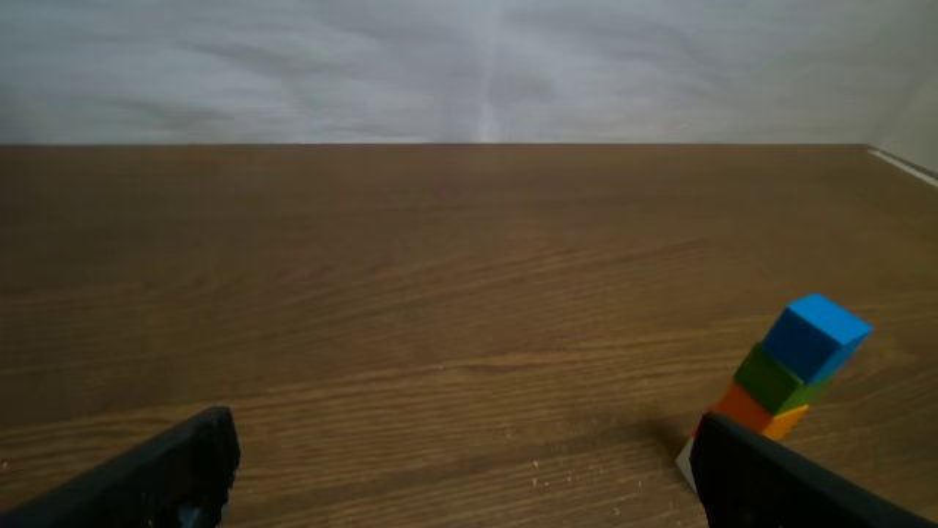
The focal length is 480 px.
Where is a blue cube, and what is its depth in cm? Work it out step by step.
Position in the image: (815, 336)
Endpoints: (789, 369), (838, 306)
Apparent size = √((838 - 789)² + (369 - 306)²) = 80 px
Real size ≈ 3.6 cm
Distance = focal length · real size / apparent size = 480 · 3.6 / 80 = 21.6 cm
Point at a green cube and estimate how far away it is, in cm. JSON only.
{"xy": [770, 382], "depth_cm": 23.5}
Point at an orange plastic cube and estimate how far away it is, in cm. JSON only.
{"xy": [737, 405], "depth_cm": 25.5}
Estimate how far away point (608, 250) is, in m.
0.480
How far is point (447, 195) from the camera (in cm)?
53.4
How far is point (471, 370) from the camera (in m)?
0.332
